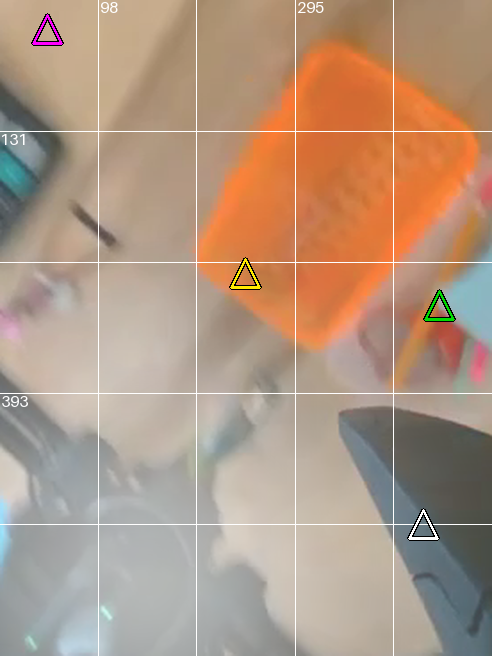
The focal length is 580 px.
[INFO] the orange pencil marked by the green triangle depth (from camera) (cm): 43.4
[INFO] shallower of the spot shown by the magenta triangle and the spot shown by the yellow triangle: spot shown by the magenta triangle
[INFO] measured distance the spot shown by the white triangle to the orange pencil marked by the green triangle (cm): 38.3
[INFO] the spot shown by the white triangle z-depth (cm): 7.4
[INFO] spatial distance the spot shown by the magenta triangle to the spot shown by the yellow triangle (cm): 25.0
